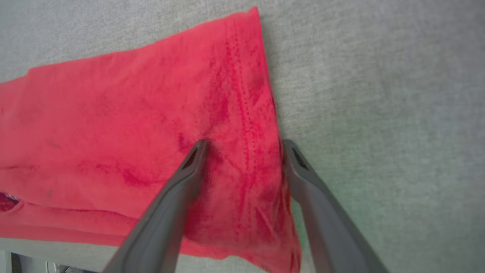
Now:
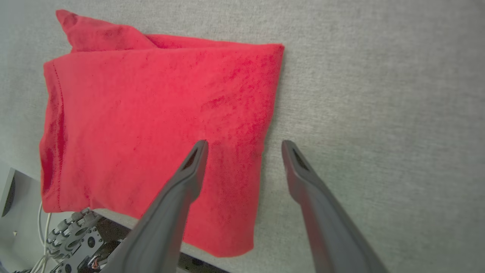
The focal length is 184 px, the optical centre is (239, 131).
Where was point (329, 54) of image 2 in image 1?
[129, 30]
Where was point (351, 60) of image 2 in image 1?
[149, 28]
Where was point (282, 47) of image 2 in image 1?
moved
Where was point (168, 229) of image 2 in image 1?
on the gripper
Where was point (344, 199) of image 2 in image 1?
hidden
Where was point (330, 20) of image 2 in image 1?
out of view
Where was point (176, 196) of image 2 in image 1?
on the gripper
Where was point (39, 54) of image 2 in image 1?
out of view
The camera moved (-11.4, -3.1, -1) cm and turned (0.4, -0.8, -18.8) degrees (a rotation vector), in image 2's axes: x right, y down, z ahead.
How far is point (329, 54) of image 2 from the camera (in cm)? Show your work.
Same point in image 1: (129, 30)
Lens distortion: small
With the camera's turn undone = (129, 30) rotated by (-0.4, 0.8, 18.8) degrees = (171, 3)
Shift in x = 171 - 329 = -158 px
Pixels from centre = 171 - 239 = -68 px
Depth = (focal length · move right - pixels from centre · move ahead) / shift = (184 · (-11.4) - (-68) · (-1)) / (-158) = (-2097.6 - 68) / (-158) = -2165.6 / (-158) = 13.7 cm
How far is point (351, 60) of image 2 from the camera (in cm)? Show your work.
Same point in image 1: (149, 28)
Lens distortion: small
With the camera's turn undone = (149, 28) rotated by (-0.4, 0.8, 18.8) degrees = (190, 7)
Shift in x = 190 - 351 = -161 px
Pixels from centre = 190 - 239 = -49 px
Depth = (focal length · move right - pixels from centre · move ahead) / shift = (184 · (-11.4) - (-49) · (-1)) / (-161) = (-2097.6 - 49) / (-161) = -2146.6 / (-161) = 13.3 cm
